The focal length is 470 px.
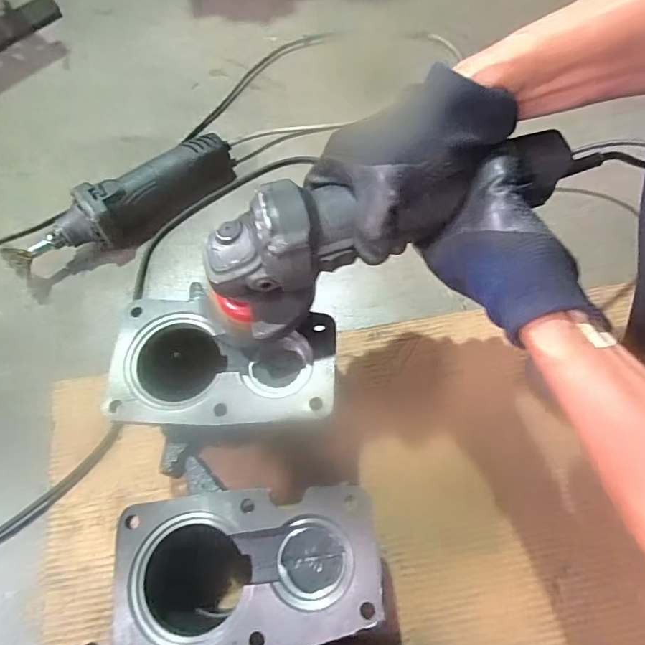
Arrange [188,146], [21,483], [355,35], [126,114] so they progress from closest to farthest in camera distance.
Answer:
[21,483]
[188,146]
[126,114]
[355,35]

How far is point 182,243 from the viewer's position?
0.59m

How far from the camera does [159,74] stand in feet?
2.41

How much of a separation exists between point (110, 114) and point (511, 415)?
68.6cm

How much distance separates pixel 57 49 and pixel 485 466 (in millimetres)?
881

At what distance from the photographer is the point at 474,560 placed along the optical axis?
44.5 cm

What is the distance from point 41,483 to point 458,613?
1.404 ft

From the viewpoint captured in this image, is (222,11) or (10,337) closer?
(10,337)

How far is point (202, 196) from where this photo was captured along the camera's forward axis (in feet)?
1.98

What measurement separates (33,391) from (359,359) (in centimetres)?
36.1

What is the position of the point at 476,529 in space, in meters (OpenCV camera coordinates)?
(0.151, 0.203, 0.456)

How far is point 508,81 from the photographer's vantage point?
11.10 inches

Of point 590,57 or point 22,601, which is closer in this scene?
point 590,57

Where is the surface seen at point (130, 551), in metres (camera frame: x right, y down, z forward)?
(-0.138, 0.165, 0.332)

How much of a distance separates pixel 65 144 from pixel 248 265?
49.7 centimetres

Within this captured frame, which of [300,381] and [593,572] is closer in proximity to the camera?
[300,381]

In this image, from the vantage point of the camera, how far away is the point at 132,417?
0.37m

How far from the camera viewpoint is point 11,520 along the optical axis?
1.494ft

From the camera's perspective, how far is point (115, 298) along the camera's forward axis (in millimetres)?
559

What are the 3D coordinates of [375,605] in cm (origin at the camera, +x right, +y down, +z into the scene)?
(3.7, 19.5, 31.9)

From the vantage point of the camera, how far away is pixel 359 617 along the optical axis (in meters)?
0.31

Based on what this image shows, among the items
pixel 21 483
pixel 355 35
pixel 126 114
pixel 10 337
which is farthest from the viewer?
pixel 355 35
